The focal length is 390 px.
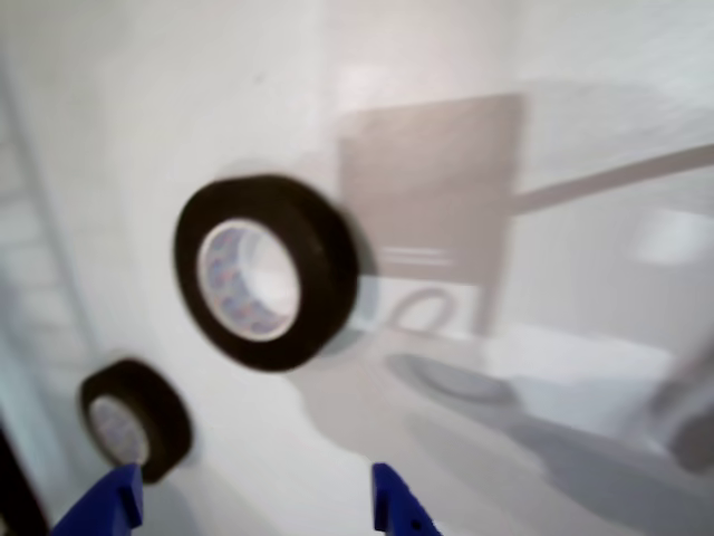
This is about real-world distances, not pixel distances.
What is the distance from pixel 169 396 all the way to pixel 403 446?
13.5 cm

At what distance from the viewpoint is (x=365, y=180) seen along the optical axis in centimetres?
11.2

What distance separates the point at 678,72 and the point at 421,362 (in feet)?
0.32

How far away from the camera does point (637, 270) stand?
89mm

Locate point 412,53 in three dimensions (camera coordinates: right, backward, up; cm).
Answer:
(1.4, -9.4, 5.3)

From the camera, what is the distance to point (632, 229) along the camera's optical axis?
3.40 inches

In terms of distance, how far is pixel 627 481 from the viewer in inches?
4.31

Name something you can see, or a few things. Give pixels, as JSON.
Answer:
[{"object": "smaller tape", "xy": [134, 418]}, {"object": "large tape", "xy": [264, 273]}]

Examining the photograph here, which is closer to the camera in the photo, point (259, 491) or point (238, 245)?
point (238, 245)

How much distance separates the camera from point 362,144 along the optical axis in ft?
0.35

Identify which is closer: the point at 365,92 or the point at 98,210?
the point at 365,92

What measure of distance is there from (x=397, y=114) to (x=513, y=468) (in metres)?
0.12

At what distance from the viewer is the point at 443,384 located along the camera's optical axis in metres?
0.13

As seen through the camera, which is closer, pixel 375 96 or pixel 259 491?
pixel 375 96

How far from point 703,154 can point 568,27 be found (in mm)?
37

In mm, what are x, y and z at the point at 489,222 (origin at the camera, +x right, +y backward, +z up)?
(35, -100, 13)

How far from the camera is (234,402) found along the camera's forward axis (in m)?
0.19

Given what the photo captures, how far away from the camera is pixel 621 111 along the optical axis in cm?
7.9
